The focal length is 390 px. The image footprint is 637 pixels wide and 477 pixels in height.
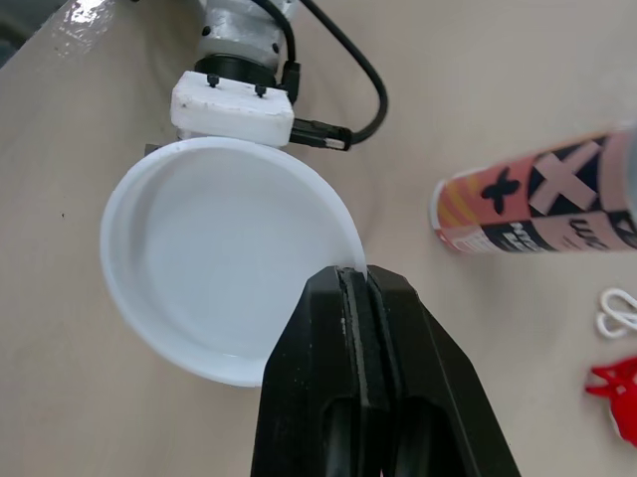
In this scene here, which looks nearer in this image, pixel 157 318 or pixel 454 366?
pixel 454 366

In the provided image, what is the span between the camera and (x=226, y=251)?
11.1 cm

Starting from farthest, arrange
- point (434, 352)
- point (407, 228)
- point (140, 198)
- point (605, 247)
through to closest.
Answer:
point (407, 228), point (605, 247), point (140, 198), point (434, 352)

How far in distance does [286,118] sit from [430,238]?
196 mm

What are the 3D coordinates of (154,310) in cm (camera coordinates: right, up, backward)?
(-4.7, -2.1, -11.0)

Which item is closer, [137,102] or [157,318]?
[157,318]

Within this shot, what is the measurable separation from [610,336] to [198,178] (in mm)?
439

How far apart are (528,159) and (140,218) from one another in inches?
9.05

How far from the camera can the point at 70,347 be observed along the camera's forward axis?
9.01 inches

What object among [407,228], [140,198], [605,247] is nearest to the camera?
[140,198]

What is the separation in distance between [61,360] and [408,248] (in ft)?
0.810

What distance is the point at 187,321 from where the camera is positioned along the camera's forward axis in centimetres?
11.4

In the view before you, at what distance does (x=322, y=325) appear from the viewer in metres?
0.067

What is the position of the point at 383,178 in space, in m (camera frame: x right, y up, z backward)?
(0.050, 0.047, -0.306)

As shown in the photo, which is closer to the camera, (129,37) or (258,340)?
(258,340)

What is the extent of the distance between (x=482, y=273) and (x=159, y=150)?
0.994ft

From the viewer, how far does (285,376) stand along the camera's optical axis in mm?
61

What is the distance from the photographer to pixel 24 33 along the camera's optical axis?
236 mm

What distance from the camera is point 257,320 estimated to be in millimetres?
114

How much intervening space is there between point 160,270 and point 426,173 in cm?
25.6

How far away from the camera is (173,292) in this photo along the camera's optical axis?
0.368ft

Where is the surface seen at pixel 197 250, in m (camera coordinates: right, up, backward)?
(-0.035, -0.004, -0.111)

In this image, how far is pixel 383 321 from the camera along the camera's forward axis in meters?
0.068
